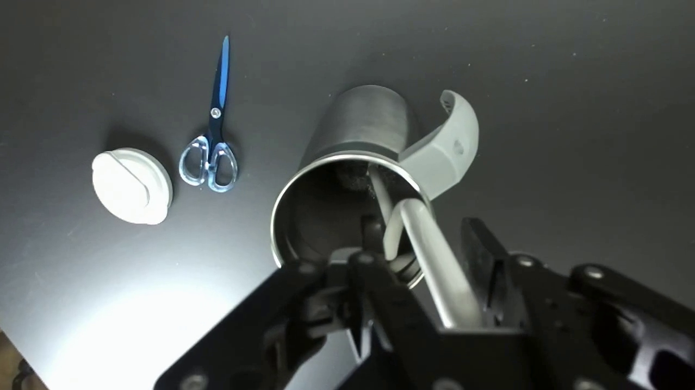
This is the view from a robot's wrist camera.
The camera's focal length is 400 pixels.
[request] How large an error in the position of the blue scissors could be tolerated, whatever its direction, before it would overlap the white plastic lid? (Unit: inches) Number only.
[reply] 0.5
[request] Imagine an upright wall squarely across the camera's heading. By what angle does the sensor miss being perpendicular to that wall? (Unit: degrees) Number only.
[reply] 23
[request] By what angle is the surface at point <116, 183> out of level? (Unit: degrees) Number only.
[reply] 4
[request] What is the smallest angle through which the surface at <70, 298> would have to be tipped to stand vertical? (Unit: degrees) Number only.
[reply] 90
